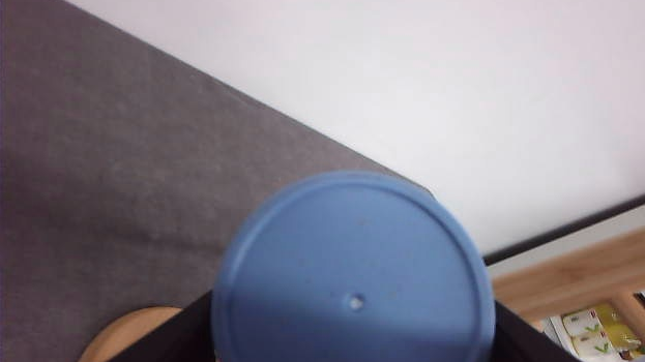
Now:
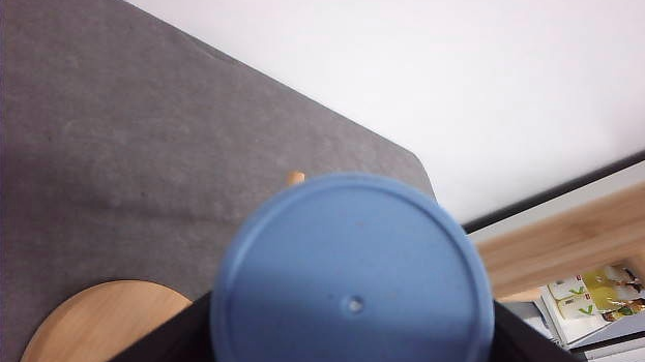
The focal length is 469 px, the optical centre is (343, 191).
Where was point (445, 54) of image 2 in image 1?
[459, 99]
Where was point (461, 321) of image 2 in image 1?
moved
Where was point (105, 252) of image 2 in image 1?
[145, 281]
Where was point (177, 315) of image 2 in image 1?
on the gripper
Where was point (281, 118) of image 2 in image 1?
[303, 157]
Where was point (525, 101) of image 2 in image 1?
[537, 143]
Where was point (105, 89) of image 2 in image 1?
[149, 133]
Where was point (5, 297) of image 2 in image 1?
[59, 320]
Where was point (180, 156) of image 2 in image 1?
[212, 193]
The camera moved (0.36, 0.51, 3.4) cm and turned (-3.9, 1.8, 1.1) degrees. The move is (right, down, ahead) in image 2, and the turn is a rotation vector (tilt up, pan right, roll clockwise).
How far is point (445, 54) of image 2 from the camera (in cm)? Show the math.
In image 1: (459, 99)
Lens distortion: small
With the camera's turn undone = (459, 99) rotated by (3.9, -1.8, -1.1) degrees = (443, 64)
Disparity in y = 64 - 54 = 10 px
Pixels from centre = 64 - 191 = -127 px
Depth = (focal length * move down - pixels from centre * move ahead) / disparity = (469 * 0.51 - (-127) * 3.4) / 10 = (239.19 - (-431.8)) / 10 = 670.99 / 10 = 67.1 cm
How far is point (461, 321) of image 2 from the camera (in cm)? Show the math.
In image 1: it moved, so can't triangulate
Depth by eye ~ 9.3 cm
